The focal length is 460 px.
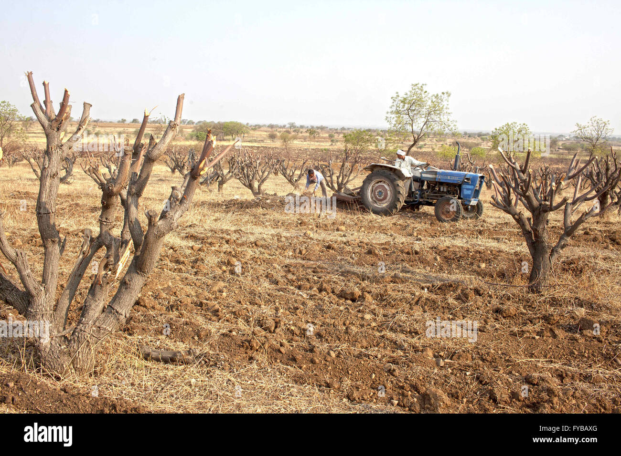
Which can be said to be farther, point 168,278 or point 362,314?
point 168,278

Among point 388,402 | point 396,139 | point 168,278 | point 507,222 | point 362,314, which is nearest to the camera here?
point 388,402

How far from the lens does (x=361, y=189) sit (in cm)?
1121

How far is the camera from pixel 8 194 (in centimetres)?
1295

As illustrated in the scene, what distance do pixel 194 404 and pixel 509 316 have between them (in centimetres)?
335

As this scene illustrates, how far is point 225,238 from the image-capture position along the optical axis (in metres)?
8.00

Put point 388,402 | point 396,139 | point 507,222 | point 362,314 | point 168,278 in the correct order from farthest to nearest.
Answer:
point 396,139, point 507,222, point 168,278, point 362,314, point 388,402

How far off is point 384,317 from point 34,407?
126 inches

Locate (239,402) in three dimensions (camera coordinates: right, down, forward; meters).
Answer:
(-0.52, 1.27, 3.32)

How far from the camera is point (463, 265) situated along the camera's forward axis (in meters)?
6.67

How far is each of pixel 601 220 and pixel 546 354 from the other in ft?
27.5

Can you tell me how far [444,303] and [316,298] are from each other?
4.74 feet

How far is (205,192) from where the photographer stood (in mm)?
15812

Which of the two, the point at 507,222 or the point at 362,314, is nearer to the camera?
the point at 362,314

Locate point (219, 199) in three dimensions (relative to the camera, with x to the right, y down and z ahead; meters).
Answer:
(-2.75, -0.86, 13.89)

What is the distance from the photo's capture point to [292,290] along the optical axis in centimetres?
556

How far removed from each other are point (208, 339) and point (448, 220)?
7.05m

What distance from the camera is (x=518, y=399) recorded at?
11.2 feet

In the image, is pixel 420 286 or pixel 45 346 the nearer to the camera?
pixel 45 346

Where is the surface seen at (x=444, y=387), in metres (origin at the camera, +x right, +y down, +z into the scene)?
(1.04, 1.24, 3.56)

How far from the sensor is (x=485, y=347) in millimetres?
4227

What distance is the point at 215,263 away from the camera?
21.6 ft

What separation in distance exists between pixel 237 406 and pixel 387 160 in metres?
9.15
